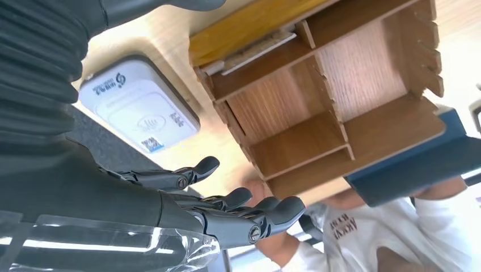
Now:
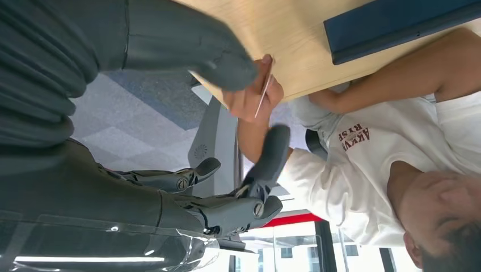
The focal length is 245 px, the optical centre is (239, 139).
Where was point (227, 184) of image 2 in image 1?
out of view
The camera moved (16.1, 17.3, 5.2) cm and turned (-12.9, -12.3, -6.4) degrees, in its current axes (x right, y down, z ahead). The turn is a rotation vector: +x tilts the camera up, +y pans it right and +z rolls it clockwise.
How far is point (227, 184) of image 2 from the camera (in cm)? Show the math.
In image 1: out of view, so can't triangulate
Estimated depth: about 127.5 cm
